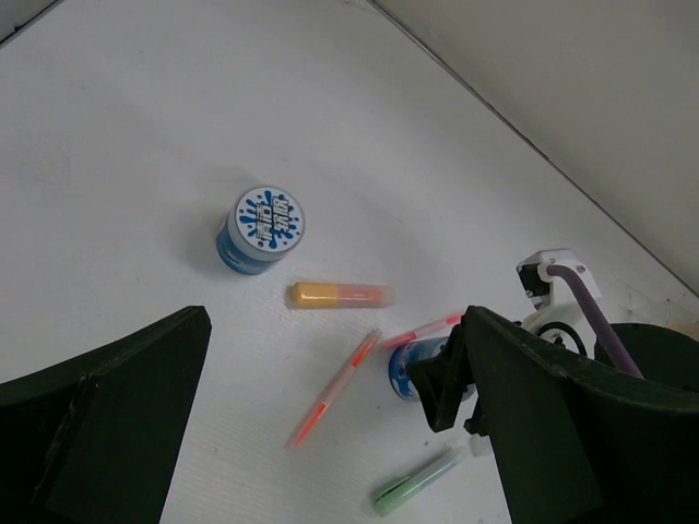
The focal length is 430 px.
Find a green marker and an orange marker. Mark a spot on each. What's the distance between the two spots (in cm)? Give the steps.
Green marker: pixel (409, 486), depth ~ 42.0 cm
Orange marker: pixel (335, 386), depth ~ 42.1 cm
Offset in the image plane ~ 12.2 cm
Depth offset = 42.1 - 42.0 = 0.1 cm
Straight-line distance = sqrt(offset in the image plane**2 + depth offset**2) = sqrt(12.2**2 + 0.1**2) = 12.2 cm
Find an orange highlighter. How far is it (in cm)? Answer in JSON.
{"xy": [307, 295], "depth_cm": 41.8}
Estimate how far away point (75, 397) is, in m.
0.078
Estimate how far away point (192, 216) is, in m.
0.400
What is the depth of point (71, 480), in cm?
7.7
